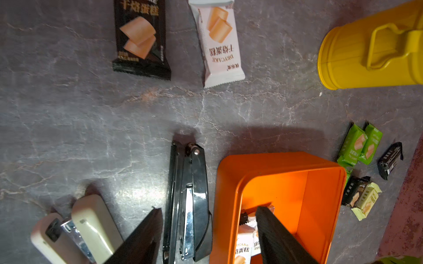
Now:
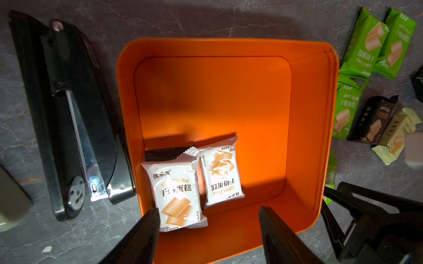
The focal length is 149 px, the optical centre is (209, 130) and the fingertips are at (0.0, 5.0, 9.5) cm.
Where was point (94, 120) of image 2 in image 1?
[200, 206]
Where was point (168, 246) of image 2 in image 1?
out of view
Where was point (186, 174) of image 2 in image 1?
[248, 241]
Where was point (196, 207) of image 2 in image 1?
[248, 262]
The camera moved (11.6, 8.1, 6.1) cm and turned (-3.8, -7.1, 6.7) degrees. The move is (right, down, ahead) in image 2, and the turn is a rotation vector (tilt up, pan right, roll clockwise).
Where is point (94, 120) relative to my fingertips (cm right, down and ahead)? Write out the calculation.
Same point in image 1: (200, 206)
Lens distortion: small
Without the rotation = (200, 206) rotated by (3.8, 7.1, -6.7) degrees = (227, 194)
Parallax in x = 227 − 94 = 133 px
Pixels from centre = 227 − 209 = 18 px
Depth = (focal length × move right − pixels from centre × move ahead) ÷ parallax = (149 × 11.6 − 18 × 6.1) ÷ 133 = (1728.4 − 109.8) ÷ 133 = 1618.6 ÷ 133 = 12.2 cm
Right of the camera = (x − centre x) × depth ÷ focal length = (94 − 209) × 12.2 ÷ 149 = -9.4 cm
Down from the camera = (y − centre y) × depth ÷ focal length = (120 − 130) × 12.2 ÷ 149 = -0.8 cm
Offset = (right, down, depth) − fingertips = (-9.4, -0.8, 12.2) − (0.0, 5.0, 9.5) = (-9.4, -5.8, 2.7) cm
Would the fingertips close on that exact spot? no
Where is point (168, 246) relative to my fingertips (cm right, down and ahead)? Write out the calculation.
Same point in image 1: out of view, so can't triangulate
Depth by eye ≈ 15.4 cm
Right of the camera ≈ -4.3 cm
Down from the camera ≈ 11.3 cm
Offset = (right, down, depth) − fingertips = (-4.3, 11.3, 15.4) − (0.0, 5.0, 9.5) = (-4.3, 6.3, 5.9) cm
Would the fingertips close on that exact spot? no
